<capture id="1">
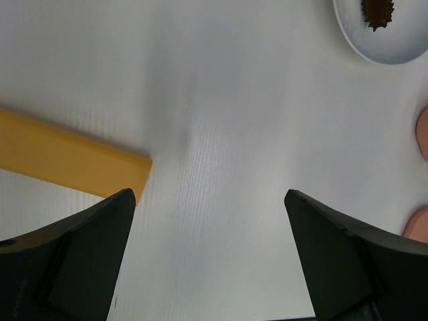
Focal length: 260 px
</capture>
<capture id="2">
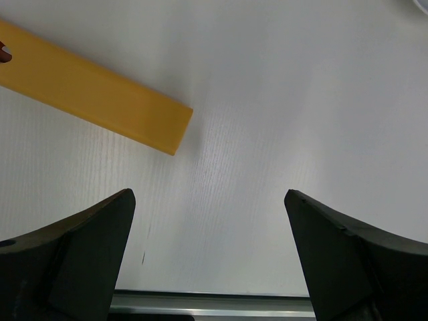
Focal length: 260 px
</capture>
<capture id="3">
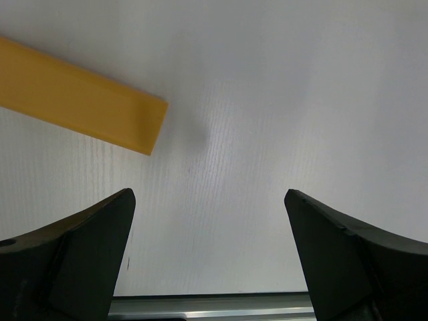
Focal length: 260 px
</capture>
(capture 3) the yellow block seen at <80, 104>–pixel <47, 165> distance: 0.073 m
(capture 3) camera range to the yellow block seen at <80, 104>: 0.217 m
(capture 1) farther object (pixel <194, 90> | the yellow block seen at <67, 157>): pixel <194, 90>
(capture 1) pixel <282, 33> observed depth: 0.296 m
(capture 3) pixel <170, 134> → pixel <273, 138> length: 0.109 m
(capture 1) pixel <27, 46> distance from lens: 0.237 m
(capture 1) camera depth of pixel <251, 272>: 0.346 m
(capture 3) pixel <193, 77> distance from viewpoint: 0.249 m
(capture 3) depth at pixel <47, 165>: 0.243 m
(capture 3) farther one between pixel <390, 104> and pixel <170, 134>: pixel <390, 104>
